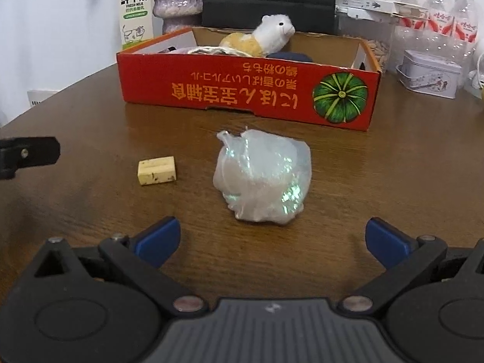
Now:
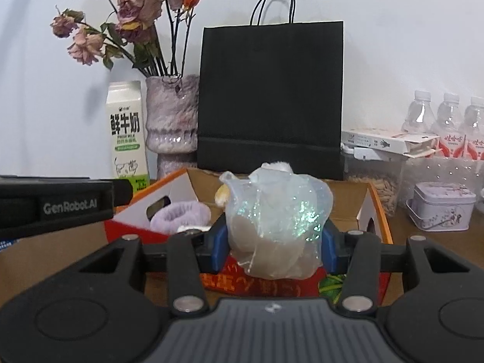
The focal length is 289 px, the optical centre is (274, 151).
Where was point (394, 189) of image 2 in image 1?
[385, 50]
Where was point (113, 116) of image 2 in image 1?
out of view
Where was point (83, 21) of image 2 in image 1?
out of view
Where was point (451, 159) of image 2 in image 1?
[440, 35]
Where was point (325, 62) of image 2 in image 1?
out of view
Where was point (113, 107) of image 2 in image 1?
out of view
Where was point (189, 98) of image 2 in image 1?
out of view
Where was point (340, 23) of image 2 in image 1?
out of view
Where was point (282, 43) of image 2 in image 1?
out of view
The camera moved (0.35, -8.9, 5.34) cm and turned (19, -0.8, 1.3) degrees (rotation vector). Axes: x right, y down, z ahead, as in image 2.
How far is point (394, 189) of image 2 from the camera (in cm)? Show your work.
In image 1: (385, 50)
Lens distortion: too large to triangulate
Depth by eye ≈ 46.0 cm
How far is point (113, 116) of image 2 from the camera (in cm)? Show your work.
In image 1: out of view, so can't triangulate
Depth by eye ≈ 48.8 cm
